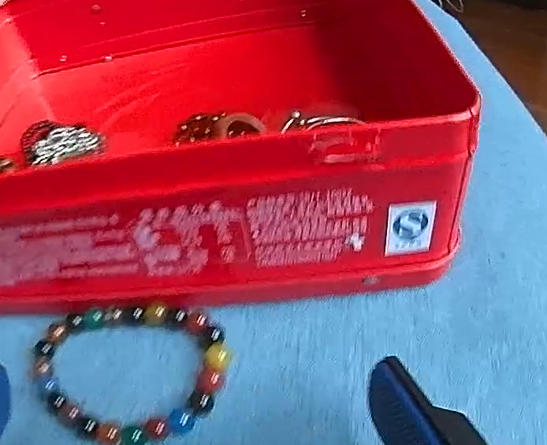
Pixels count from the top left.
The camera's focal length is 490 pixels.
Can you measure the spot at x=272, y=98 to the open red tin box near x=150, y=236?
~14.3 cm
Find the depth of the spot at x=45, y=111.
~28.8 cm
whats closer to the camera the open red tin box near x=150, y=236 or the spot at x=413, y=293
the open red tin box near x=150, y=236
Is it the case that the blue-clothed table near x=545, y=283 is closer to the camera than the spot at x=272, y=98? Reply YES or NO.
YES
